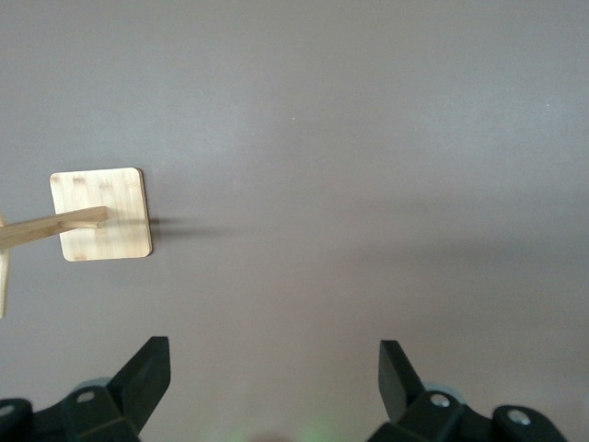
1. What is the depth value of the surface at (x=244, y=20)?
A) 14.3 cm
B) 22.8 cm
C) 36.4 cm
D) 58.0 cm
D
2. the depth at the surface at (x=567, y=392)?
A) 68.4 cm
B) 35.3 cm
A
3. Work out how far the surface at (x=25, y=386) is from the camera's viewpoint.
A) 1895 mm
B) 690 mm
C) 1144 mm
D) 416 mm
B
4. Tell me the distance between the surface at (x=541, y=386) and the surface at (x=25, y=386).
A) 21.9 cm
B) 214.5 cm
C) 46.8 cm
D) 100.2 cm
D
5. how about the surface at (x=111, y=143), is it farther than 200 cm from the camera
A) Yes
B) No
B
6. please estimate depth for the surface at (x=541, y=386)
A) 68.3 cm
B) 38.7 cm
A
